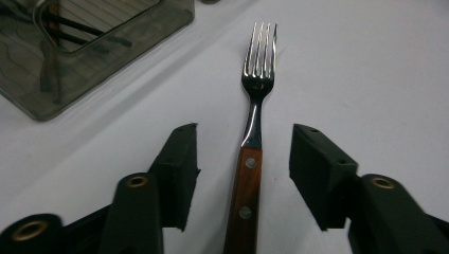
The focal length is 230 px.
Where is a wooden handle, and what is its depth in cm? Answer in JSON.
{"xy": [240, 242], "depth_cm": 10.7}
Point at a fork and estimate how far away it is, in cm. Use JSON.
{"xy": [257, 76], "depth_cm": 17.1}
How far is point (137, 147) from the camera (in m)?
0.140
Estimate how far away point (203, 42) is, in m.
0.193
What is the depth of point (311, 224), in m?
0.120
